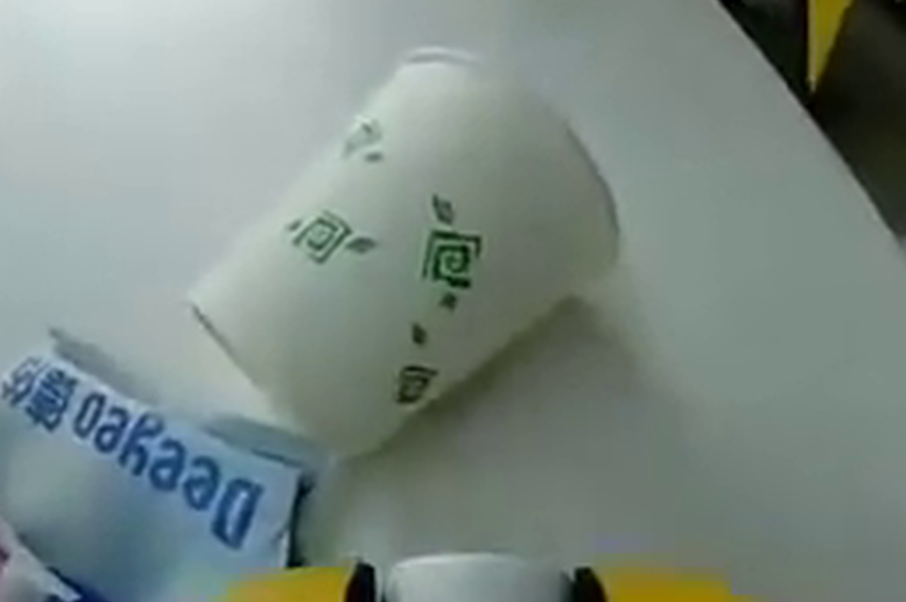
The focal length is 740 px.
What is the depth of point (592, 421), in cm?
18.1
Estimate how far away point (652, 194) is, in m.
0.240
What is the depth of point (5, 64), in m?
0.352
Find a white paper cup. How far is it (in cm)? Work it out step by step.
Position in the image: (456, 211)
Endpoints: (270, 399), (554, 115)
Apparent size = sqrt((554 - 270)^2 + (399 - 115)^2) = 402 px
Physical size: about 8.6 cm
Depth = focal length * physical size / apparent size = 740 * 8.6 / 402 = 15.8 cm
